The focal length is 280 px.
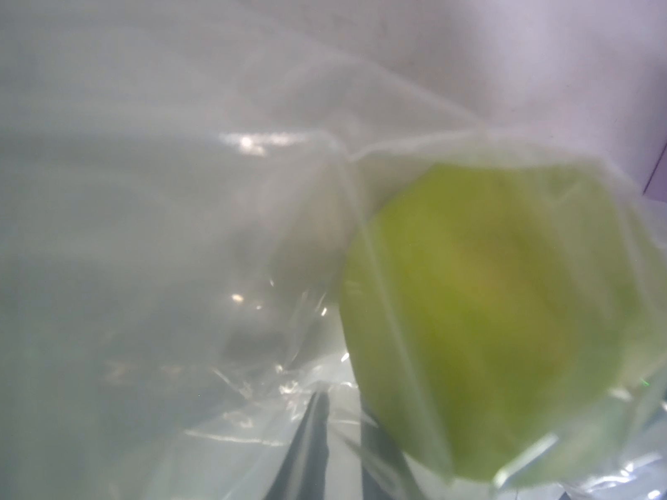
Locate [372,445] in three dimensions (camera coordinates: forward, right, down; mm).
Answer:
(70, 10, 46)

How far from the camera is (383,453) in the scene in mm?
67

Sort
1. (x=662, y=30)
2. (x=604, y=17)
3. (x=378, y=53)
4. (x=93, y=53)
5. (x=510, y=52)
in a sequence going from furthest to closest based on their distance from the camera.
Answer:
(x=662, y=30), (x=604, y=17), (x=510, y=52), (x=378, y=53), (x=93, y=53)

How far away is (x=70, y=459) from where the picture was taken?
71mm

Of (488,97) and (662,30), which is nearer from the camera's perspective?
(488,97)

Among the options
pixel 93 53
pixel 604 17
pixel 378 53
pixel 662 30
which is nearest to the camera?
pixel 93 53

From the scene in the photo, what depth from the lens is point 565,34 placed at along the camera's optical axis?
0.319ft

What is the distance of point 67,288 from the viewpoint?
5.6 centimetres

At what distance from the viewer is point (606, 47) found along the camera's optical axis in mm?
115

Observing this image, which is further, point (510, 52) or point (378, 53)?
point (510, 52)

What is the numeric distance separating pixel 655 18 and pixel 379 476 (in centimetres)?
22.4

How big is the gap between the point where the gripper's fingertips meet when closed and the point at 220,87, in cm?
9.2

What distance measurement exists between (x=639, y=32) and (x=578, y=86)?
53mm

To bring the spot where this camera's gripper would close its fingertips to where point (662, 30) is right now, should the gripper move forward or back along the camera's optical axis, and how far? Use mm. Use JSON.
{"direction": "forward", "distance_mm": 43}

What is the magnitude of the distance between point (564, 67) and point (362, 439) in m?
0.145

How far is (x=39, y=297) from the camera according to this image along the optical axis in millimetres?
54

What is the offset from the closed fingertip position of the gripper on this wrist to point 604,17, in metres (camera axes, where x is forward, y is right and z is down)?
(0.011, 0.105, -0.137)

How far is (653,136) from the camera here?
0.673 ft

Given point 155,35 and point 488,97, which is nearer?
point 155,35

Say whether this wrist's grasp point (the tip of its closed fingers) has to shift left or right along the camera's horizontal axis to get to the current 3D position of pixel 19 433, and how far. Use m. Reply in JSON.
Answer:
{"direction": "left", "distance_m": 0.070}

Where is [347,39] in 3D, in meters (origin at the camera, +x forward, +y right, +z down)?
(0.061, 0.003, -0.043)

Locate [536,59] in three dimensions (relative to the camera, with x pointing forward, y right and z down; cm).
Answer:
(9.4, 7.2, -6.3)

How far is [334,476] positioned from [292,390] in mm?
33

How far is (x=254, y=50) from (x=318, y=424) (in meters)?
0.085

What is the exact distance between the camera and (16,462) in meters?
0.065

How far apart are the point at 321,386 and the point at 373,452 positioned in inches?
1.59

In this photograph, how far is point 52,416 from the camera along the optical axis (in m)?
0.064
